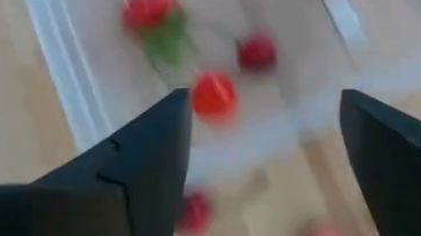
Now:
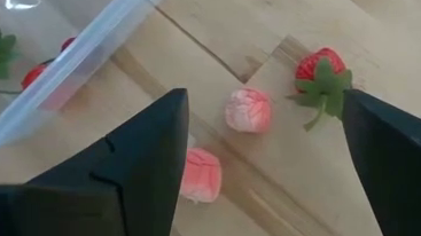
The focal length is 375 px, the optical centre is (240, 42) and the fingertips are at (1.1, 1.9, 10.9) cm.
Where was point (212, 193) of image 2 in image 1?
out of view
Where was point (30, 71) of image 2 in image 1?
[202, 74]
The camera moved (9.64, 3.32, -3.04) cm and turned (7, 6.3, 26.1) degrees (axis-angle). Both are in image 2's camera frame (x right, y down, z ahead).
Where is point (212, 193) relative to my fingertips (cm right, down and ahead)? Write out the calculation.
In image 1: out of view, so can't triangulate
Depth by eye ≈ 19.4 cm
Right of the camera = (x - centre x) * depth / focal length = (212 - 240) * 19.4 / 375 = -1.4 cm
Down from the camera = (y - centre y) * depth / focal length = (193 - 42) * 19.4 / 375 = 7.8 cm
From the fingertips = (right, down, depth) - fingertips = (-1.4, 7.8, 19.4) - (1.1, 1.9, 10.9) = (-2.5, 5.9, 8.5) cm
Between the fingers? no
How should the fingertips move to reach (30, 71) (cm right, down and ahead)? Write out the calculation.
In image 1: (202, 74)
Lens distortion: small
With the camera's turn undone = (202, 74) rotated by (-7, -6.3, -26.1) degrees = (189, 144)
Shift in x = 189 - 30 = 159 px
Pixels from centre = 189 - 240 = -51 px
Depth = (focal length * move right - pixels from centre * move ahead) / shift = (375 * 9.64 - (-51) * (-3.04)) / 159 = (3615 - 155.04) / 159 = 3459.96 / 159 = 21.8 cm
Right of the camera = (x - centre x) * depth / focal length = (30 - 240) * 21.8 / 375 = -12.2 cm
Down from the camera = (y - centre y) * depth / focal length = (71 - 42) * 21.8 / 375 = 1.7 cm
From the fingertips = (right, down, depth) - fingertips = (-12.2, 1.7, 21.8) - (1.1, 1.9, 10.9) = (-13.3, -0.2, 10.9) cm
Between the fingers? no
